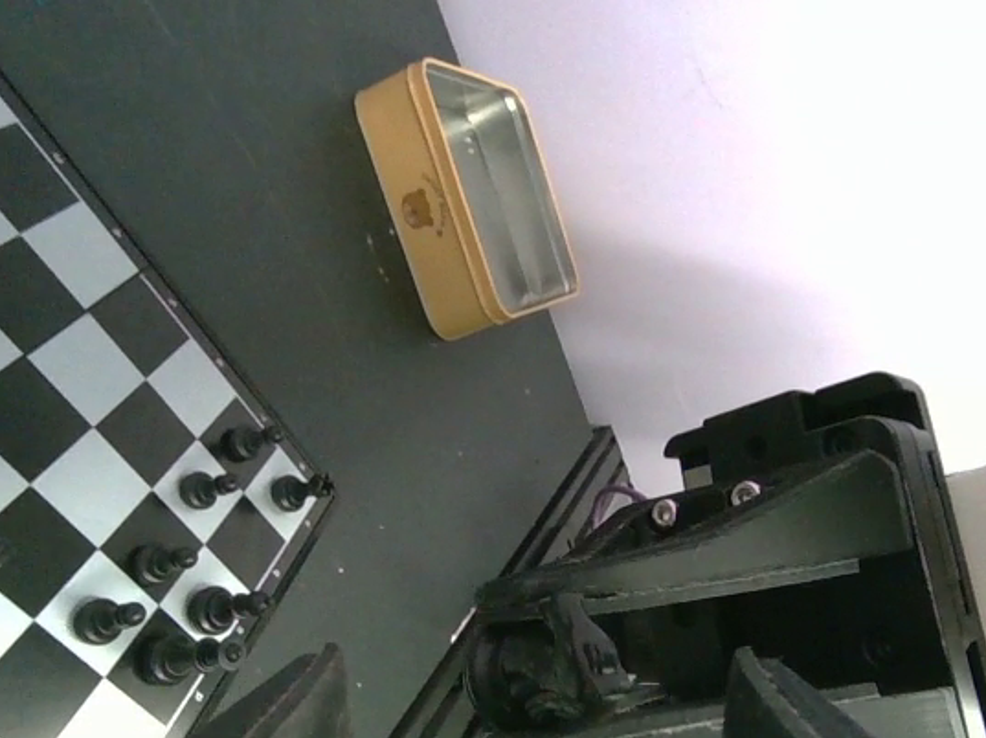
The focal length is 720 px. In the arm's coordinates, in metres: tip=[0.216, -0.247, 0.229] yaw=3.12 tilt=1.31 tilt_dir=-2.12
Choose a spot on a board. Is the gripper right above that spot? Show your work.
Board: at (89, 393)
Spot straight below the gripper: (476, 701)
Gap right in the image ≈ 0.022 m, after correcting for the viewing angle (in raw pixels, the point is left of the landing spot)
Gap up in the image ≈ 0.129 m
Image right, in the arm's axes = (cos(yaw), sin(yaw)) = (cos(3.12), sin(3.12)) = (-1.000, 0.022)
Image up, in the arm's axes = (-sin(yaw), cos(yaw)) = (-0.022, -1.000)
Move = gap right × image right + gap up × image up = 0.022 × (-1.000, 0.022) + 0.129 × (-0.022, -1.000) = (-0.025, -0.129) m
Target = tip + move = (0.216, -0.247) + (-0.025, -0.129) = (0.191, -0.376) m
Distance to move = √((-0.025)² + (-0.129)²) = 0.131 m
Lined up (within 0.02 m)? 0.131 ≥ 0.02, so no
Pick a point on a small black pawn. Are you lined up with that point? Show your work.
Small black pawn: at (199, 487)
Spot straight below the gripper: (476, 701)
Gap right in the image ≈ 0.072 m, after correcting for the viewing angle (in raw pixels, the point is left of the landing spot)
Gap up in the image ≈ 0.112 m
Image right, in the arm's axes = (cos(yaw), sin(yaw)) = (cos(3.12), sin(3.12)) = (-1.000, 0.022)
Image up, in the arm's axes = (-sin(yaw), cos(yaw)) = (-0.022, -1.000)
Move = gap right × image right + gap up × image up = 0.072 × (-1.000, 0.022) + 0.112 × (-0.022, -1.000) = (-0.074, -0.110) m
Target = tip + move = (0.216, -0.247) + (-0.074, -0.110) = (0.142, -0.357) m
Distance to move = √((-0.074)² + (-0.110)²) = 0.133 m
Lined up (within 0.02 m)? 0.133 ≥ 0.02, so no
